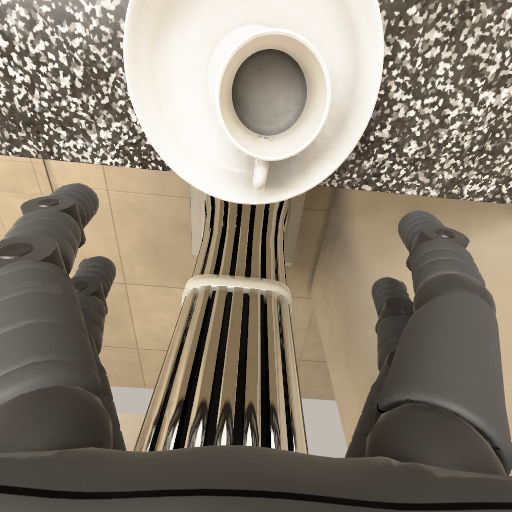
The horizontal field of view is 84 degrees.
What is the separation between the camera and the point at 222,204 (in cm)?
93.9

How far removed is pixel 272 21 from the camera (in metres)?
0.26

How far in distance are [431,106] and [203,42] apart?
0.797 feet

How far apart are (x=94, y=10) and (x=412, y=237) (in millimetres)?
340

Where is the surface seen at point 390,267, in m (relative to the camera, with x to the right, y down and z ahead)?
(0.362, 0.031, 0.760)

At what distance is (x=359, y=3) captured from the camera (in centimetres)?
22.5

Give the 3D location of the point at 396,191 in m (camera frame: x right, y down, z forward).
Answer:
(0.175, -0.080, 0.352)

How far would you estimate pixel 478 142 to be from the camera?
320 mm

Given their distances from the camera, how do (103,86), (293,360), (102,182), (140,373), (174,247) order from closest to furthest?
1. (103,86)
2. (293,360)
3. (102,182)
4. (174,247)
5. (140,373)

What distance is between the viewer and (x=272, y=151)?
0.25 meters

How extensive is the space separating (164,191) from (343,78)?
3.812 feet

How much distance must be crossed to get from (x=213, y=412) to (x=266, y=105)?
0.41 m

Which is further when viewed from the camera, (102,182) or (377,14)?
(102,182)

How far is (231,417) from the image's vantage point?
39.3 centimetres

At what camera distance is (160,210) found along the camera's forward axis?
136.0 centimetres

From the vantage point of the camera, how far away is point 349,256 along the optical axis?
1.06 meters

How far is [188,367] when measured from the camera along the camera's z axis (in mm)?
455

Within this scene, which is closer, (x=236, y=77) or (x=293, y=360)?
(x=236, y=77)

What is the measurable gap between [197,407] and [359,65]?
0.45m

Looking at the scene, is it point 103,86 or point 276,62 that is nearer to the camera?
point 276,62

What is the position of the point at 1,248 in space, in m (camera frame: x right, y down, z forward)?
(-0.064, -0.002, 0.071)

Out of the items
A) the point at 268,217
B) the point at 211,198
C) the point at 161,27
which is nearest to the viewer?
the point at 161,27

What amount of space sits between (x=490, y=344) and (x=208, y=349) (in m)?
0.47
